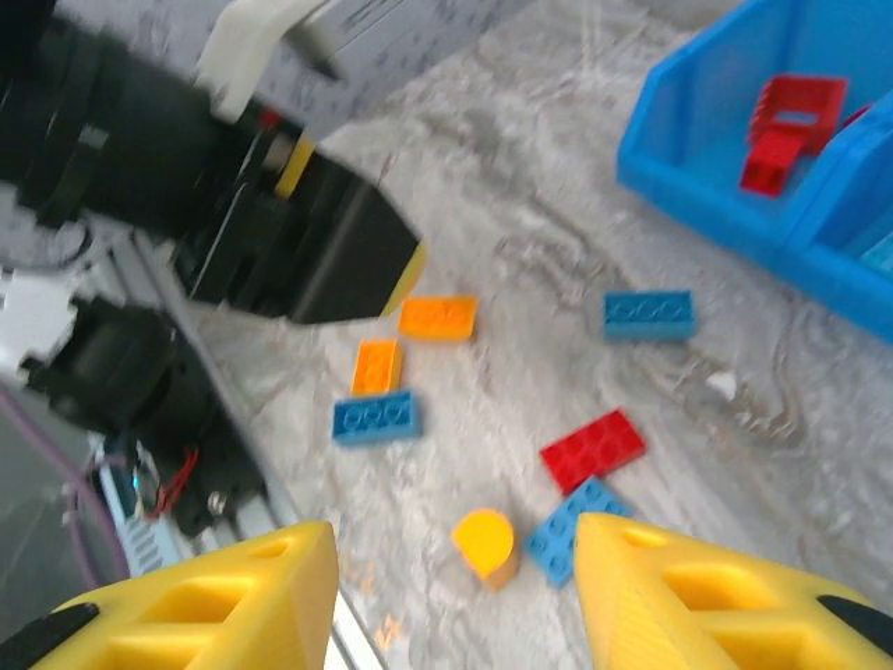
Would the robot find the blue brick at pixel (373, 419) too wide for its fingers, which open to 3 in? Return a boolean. false
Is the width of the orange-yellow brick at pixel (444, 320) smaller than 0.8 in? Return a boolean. false
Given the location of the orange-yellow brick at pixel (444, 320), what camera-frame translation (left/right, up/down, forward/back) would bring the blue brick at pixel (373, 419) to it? right 2.1 in / up 3.0 in / forward 1.0 in
